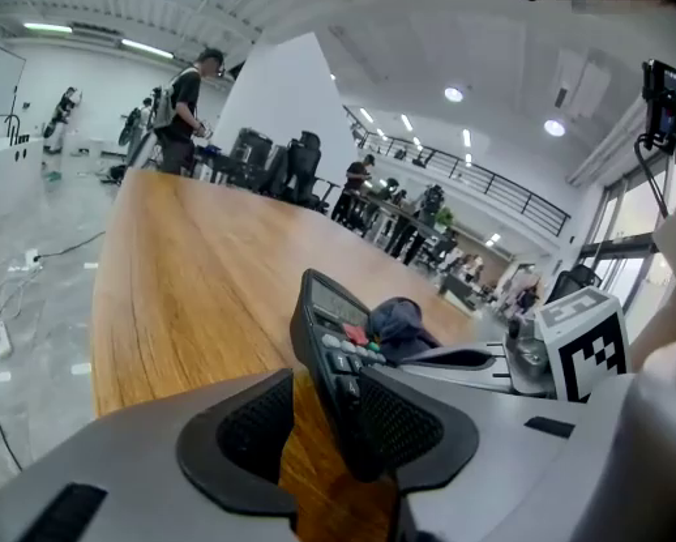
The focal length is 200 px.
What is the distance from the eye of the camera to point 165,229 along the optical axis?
23.3 cm

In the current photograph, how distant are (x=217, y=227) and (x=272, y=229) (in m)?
0.161

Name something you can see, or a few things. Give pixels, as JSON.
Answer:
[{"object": "calculator", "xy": [339, 359]}]

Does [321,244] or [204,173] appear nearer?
[321,244]

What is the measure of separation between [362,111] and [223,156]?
20.764ft

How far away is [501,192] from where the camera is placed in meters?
4.494

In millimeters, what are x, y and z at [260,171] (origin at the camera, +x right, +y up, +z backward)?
(-702, 915, -1621)

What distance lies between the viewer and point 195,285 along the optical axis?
0.577 feet

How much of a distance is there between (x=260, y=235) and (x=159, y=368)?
1.109 ft

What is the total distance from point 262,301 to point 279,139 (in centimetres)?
387.7

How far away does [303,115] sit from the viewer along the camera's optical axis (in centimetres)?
321.6

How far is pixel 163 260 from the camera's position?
17.9cm

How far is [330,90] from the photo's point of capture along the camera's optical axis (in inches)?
134.88

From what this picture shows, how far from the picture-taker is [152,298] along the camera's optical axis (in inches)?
5.17

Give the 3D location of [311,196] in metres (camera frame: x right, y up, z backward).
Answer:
(-0.312, 0.890, -2.258)

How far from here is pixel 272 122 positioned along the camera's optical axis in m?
2.776

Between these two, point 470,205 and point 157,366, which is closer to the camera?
point 157,366

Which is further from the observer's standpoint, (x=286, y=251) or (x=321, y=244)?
(x=321, y=244)
